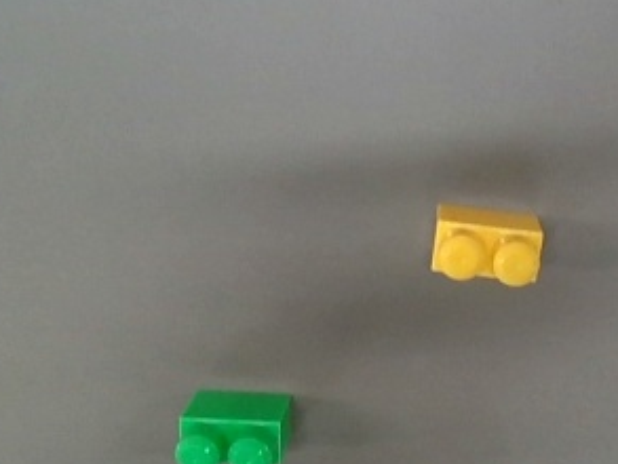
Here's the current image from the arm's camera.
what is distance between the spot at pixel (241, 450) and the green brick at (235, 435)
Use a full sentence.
A straight line from the spot at pixel (241, 450) to the green brick at (235, 435) would be 1.2 cm long.
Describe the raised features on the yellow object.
It has two round studs side by side.
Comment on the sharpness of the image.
Slightly soft and low resolution.
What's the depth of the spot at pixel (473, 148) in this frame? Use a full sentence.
The distance from the camera to the spot at pixel (473, 148) is 48.4 cm.
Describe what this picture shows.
A yellow toy brick and a green toy brick lie apart on a plain grey surface, with the green one partly cut off at the bottom edge.
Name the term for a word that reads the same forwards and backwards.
Such a word is called a palindrome.
